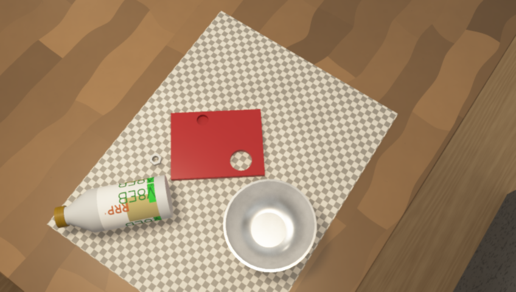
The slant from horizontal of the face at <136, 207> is 28 degrees.
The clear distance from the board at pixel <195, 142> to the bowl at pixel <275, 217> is 3.0 centimetres.
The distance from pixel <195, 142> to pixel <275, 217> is 17.0 centimetres.
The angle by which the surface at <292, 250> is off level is 47 degrees.
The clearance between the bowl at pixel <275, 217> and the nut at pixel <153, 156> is 13.4 centimetres.
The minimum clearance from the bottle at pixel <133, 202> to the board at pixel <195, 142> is 0.9 centimetres.
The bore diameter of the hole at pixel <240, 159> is 3.4 centimetres.
